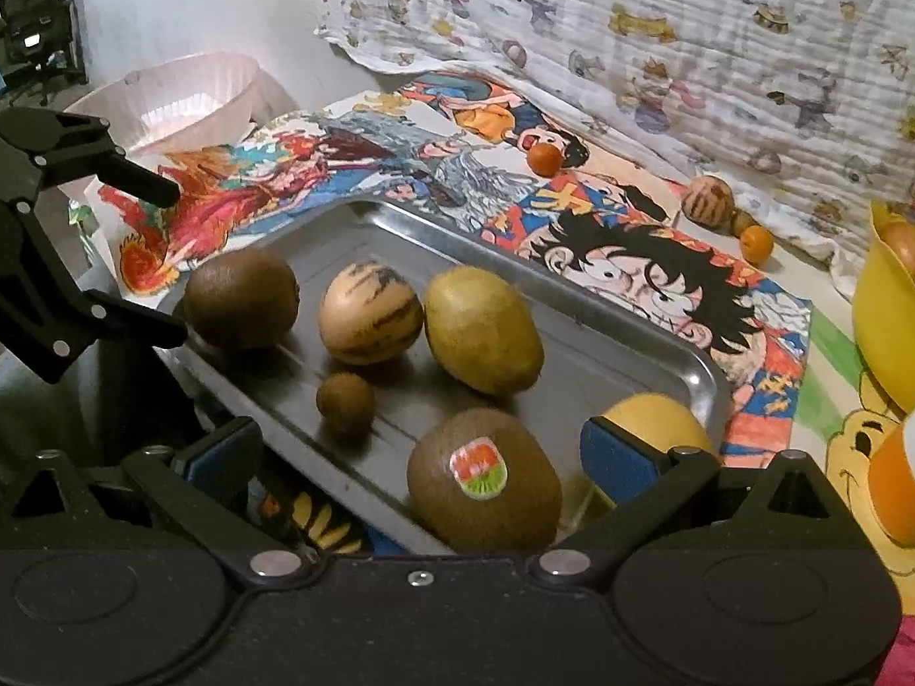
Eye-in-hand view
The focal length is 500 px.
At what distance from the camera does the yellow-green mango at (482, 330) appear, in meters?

0.233

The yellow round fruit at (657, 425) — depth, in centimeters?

18.8

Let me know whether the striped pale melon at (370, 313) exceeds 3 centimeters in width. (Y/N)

Y

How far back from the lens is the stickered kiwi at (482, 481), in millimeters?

170

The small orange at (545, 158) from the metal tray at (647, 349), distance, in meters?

0.228

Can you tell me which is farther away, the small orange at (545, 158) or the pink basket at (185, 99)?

pink basket

